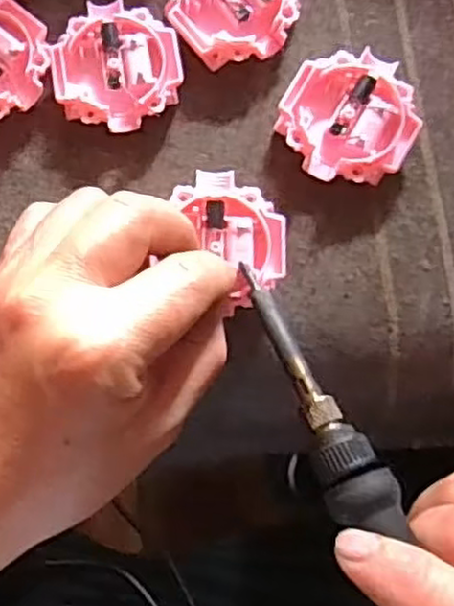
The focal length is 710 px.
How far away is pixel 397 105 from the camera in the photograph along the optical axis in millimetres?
287

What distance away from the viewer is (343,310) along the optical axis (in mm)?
294

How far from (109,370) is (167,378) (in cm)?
3.7

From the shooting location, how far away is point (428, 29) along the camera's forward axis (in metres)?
0.307

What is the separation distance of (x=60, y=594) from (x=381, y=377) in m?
0.245

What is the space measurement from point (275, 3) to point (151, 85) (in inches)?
2.45

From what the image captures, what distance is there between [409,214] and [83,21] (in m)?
0.154

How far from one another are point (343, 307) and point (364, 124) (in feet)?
0.239

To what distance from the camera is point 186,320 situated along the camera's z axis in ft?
0.743

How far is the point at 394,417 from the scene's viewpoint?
0.323 meters

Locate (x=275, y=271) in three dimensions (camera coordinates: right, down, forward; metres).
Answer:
(0.018, -0.013, 0.282)

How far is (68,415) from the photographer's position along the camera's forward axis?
21.6 cm

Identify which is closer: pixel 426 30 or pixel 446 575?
pixel 446 575

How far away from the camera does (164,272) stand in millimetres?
229

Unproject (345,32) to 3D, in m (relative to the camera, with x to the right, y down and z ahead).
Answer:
(0.050, -0.117, 0.304)

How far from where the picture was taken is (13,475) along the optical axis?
22.6 centimetres

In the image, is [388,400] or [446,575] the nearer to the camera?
[446,575]

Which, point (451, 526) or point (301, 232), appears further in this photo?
point (301, 232)

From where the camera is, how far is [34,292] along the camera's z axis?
0.216 meters

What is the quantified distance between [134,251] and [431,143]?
14.3cm

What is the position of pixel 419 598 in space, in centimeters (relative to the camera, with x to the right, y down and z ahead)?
(4.9, 7.7, 21.3)
